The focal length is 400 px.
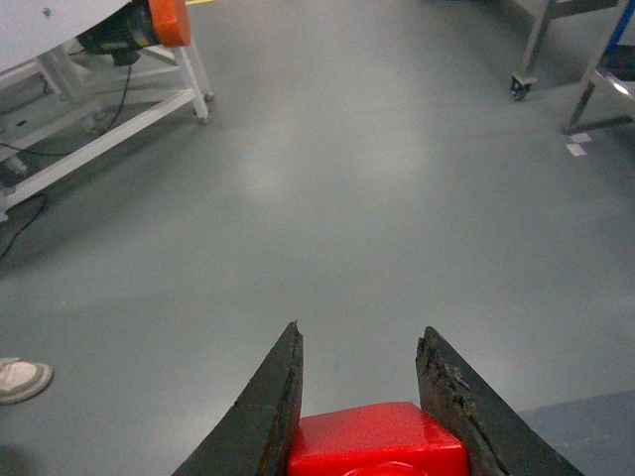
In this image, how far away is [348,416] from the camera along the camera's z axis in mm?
90

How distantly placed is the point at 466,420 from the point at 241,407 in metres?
0.040

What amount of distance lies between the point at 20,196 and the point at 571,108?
204.1 centimetres

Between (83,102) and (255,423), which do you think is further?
(83,102)

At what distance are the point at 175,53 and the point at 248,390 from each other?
178.4cm

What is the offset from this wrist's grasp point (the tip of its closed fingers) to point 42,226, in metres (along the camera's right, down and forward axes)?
(-1.091, -0.110, 1.413)

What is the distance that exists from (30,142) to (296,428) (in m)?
1.967

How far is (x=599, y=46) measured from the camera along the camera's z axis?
50.72 inches

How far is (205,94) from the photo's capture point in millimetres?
1897

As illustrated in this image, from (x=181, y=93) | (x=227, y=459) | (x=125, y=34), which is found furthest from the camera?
(x=181, y=93)

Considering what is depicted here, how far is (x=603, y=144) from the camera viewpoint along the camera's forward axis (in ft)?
4.897

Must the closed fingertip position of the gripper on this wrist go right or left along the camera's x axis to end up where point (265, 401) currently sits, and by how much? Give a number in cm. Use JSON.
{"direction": "left", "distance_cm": 1.9}

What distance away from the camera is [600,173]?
140.9 cm

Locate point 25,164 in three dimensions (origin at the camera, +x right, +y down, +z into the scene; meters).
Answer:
(-1.266, -0.362, 1.672)

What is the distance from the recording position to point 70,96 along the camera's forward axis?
1695 mm

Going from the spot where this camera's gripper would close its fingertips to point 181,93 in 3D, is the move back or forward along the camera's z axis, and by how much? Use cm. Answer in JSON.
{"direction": "forward", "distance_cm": 156.5}

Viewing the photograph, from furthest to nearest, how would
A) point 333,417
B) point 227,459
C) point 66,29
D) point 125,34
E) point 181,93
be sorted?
point 181,93 > point 125,34 > point 66,29 > point 333,417 > point 227,459

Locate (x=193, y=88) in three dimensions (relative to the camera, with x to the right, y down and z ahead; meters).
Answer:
(-0.554, -0.686, 1.683)

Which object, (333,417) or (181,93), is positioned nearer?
(333,417)

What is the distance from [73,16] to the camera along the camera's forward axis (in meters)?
1.088

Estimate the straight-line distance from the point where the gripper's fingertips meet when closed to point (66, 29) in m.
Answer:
1.371

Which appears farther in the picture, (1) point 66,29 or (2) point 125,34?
(2) point 125,34

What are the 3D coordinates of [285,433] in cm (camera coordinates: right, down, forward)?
(-0.7, 3.4, 7.3)

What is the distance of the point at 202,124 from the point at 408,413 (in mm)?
1915

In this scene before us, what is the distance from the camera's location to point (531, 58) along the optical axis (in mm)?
1553

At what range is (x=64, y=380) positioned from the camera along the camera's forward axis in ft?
3.689
